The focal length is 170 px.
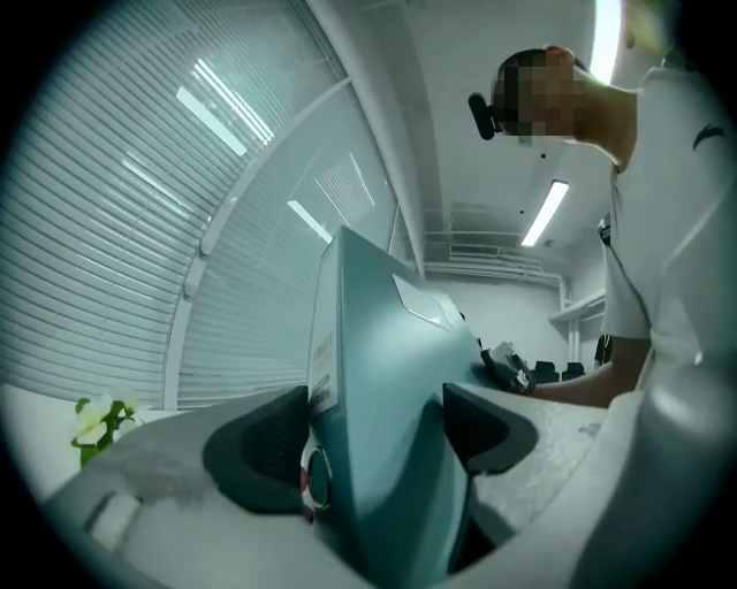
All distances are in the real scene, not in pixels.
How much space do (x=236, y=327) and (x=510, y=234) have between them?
341.6 centimetres

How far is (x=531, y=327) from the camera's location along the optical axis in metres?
2.150

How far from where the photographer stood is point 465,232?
8.682ft

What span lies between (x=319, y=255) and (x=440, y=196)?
2385 mm

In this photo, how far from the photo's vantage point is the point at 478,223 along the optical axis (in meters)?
2.457

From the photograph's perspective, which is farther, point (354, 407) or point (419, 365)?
point (419, 365)

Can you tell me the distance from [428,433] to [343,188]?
3.015 ft

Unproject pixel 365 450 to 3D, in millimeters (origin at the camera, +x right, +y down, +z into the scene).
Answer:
(-4, 75, 69)

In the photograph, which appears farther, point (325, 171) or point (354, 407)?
point (325, 171)

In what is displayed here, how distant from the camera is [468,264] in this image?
2738 mm

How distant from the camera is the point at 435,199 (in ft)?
7.624

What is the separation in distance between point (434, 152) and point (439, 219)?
44.24 inches

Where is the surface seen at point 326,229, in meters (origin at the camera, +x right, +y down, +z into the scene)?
(-0.195, -0.288, 0.688)

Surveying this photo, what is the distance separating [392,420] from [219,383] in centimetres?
50.7

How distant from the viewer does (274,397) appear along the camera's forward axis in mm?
79

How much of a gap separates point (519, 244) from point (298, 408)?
3574 mm

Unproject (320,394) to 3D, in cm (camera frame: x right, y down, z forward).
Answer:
(-3.2, 5.9, 9.6)

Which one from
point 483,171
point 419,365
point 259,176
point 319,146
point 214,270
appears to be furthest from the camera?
point 483,171

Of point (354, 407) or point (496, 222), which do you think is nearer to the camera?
point (354, 407)

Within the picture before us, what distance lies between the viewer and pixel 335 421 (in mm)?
79

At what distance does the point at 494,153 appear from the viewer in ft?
4.654

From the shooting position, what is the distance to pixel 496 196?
1907 millimetres

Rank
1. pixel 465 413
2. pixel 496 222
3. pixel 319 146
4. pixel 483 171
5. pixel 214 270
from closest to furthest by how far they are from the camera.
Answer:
pixel 465 413 < pixel 214 270 < pixel 319 146 < pixel 483 171 < pixel 496 222
